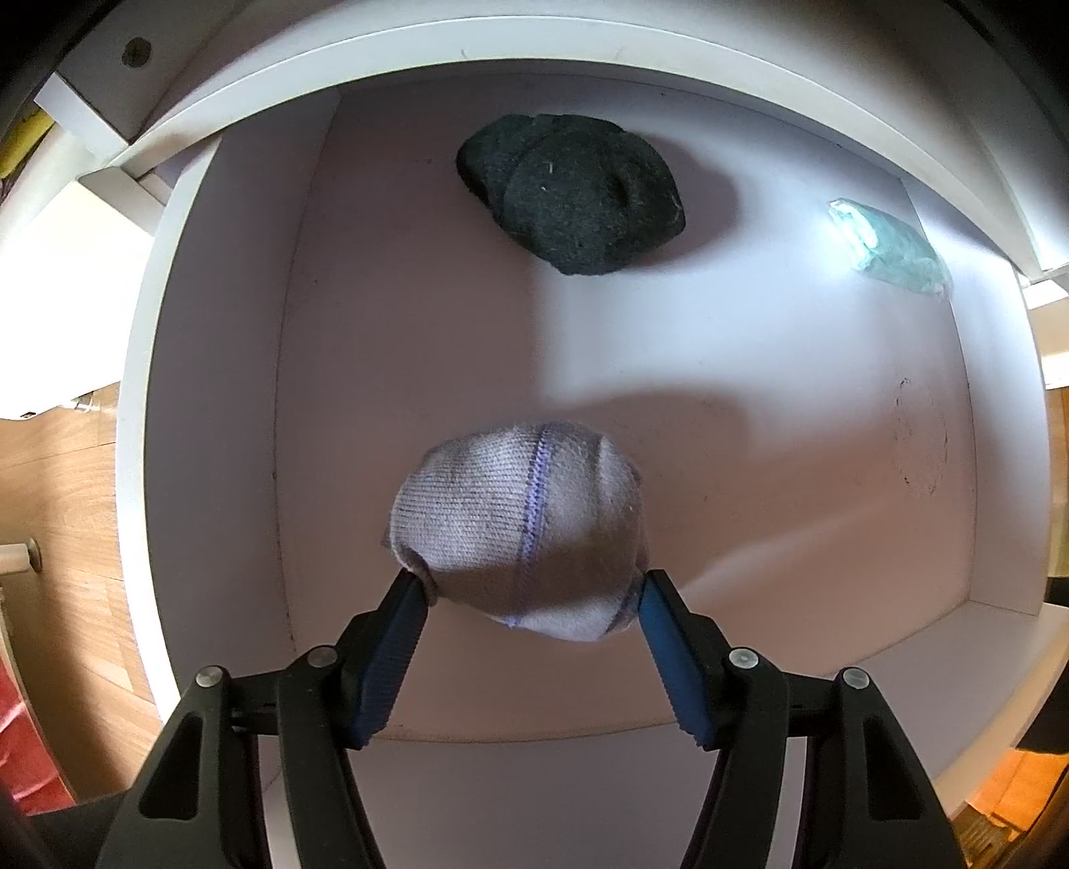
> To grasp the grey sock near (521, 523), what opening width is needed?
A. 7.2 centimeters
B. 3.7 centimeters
A
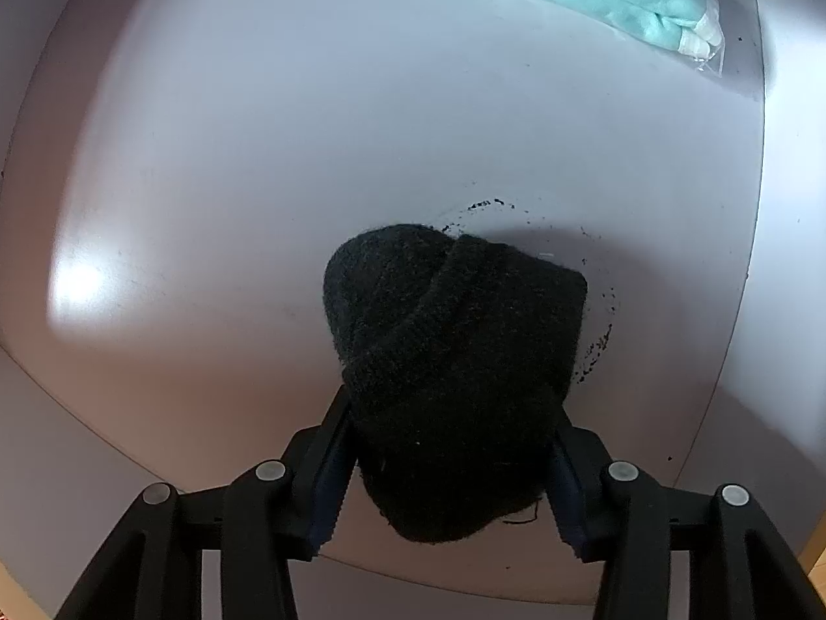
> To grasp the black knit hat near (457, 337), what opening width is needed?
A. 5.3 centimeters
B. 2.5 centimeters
A
